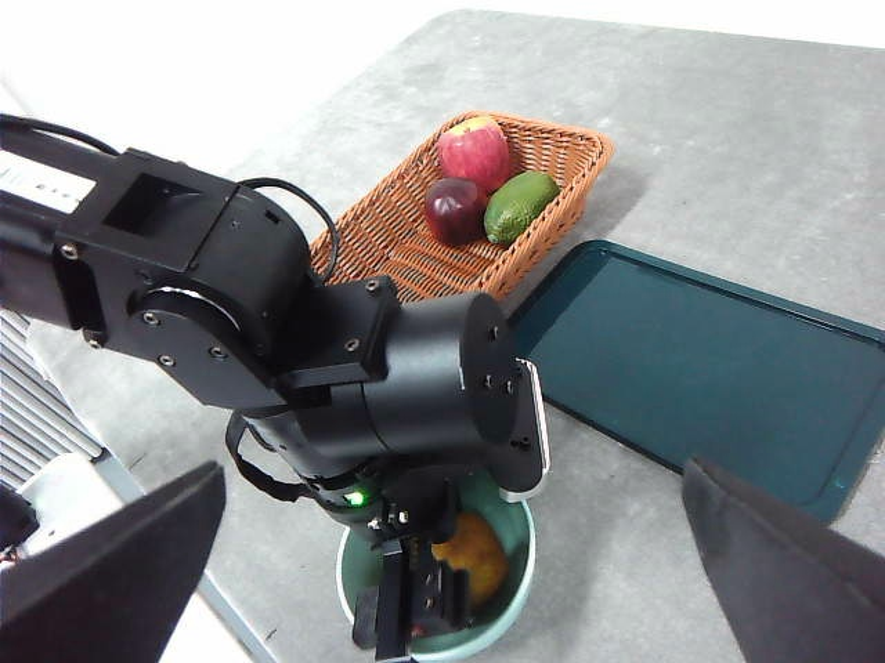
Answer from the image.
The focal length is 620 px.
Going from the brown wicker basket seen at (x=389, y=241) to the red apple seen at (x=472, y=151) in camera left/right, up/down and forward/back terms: 82 mm right, 81 mm up and 28 mm back.
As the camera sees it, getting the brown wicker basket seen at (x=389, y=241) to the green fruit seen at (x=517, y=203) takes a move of 120 mm right, 22 mm up and 77 mm back.
